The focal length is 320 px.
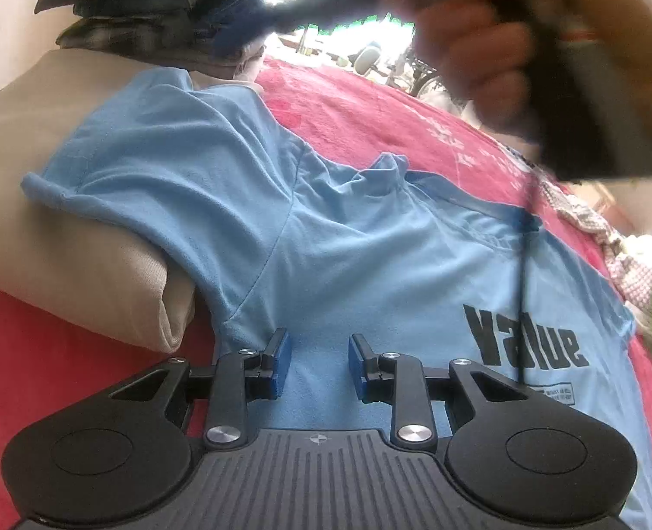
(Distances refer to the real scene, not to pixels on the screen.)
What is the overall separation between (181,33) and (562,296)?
1.564ft

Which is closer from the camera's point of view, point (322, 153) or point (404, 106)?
point (322, 153)

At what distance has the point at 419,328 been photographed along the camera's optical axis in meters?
0.18

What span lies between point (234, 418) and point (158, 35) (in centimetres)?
32.5

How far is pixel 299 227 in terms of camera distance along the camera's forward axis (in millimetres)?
189

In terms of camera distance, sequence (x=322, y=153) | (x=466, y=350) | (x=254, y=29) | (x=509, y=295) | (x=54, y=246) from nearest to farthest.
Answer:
(x=54, y=246), (x=254, y=29), (x=466, y=350), (x=509, y=295), (x=322, y=153)

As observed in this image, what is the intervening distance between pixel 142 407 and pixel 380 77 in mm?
2219

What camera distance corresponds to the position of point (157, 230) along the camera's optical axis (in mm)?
102

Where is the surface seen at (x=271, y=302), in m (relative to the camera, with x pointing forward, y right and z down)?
(0.156, -0.027, 0.018)

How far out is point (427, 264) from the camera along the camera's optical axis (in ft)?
0.74

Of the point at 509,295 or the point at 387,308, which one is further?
the point at 509,295

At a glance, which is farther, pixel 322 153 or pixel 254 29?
pixel 322 153

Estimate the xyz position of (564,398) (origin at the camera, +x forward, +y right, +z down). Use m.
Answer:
(0.184, 0.187, 0.105)

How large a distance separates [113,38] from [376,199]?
30.6 cm

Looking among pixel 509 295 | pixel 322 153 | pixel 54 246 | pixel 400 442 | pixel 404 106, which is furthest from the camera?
pixel 404 106

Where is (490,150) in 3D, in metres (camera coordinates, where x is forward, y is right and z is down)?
(0.537, 0.319, -0.222)

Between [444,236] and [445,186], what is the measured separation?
0.09m

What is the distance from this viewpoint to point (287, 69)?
433mm

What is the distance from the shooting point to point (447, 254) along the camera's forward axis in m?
0.24

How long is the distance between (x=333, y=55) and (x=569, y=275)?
2311 mm

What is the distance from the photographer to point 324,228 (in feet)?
0.66

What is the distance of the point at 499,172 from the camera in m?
0.47

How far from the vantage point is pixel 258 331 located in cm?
14.6
